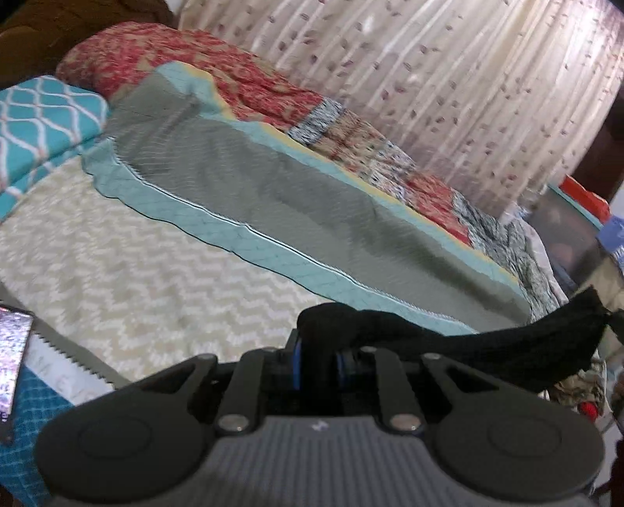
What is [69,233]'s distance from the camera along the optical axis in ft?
1.01

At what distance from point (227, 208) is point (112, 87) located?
0.41 meters

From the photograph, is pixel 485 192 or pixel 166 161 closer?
pixel 166 161

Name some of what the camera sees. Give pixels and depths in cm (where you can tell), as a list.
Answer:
- black pants [506, 347]
- cream chevron cover [137, 281]: 32.4 cm
- grey-teal quilt [273, 187]: 61.5 cm
- red patchwork blanket [242, 78]: 77.4 cm

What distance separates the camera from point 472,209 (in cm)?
116.2

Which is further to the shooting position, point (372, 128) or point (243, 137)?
point (372, 128)

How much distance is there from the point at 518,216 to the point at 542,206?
6.67 inches

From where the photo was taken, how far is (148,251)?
37.2 centimetres

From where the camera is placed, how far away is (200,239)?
0.45 meters

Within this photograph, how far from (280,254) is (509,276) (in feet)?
2.56

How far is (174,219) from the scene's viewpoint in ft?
1.47

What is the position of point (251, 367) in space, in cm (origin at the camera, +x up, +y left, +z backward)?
(-3.0, 2.1, -8.6)

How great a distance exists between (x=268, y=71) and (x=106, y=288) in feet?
3.07

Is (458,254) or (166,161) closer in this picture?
(166,161)

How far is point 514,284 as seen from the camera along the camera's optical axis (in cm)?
82.0

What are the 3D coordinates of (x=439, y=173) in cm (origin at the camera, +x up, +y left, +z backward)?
(47.7, -59.3, -129.9)

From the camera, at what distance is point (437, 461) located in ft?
0.15

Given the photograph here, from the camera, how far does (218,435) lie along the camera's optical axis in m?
0.06
